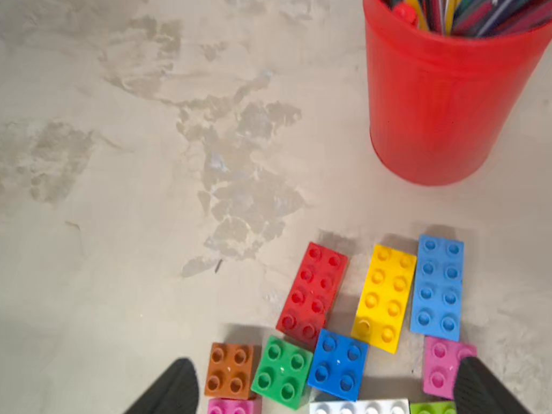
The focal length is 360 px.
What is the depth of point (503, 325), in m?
0.262
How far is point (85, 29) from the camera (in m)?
0.456
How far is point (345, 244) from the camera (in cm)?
29.8
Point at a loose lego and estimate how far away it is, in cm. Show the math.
Position in the image: (382, 293)
Endpoints: (362, 293), (407, 304)
Size in the image = √((407 − 362)² + (304 − 293)²) = 46 px
Actual size ≈ 3.3 cm
Distance = focal length × actual size / size in the image = 360 × 3.3 / 46 = 25.8 cm
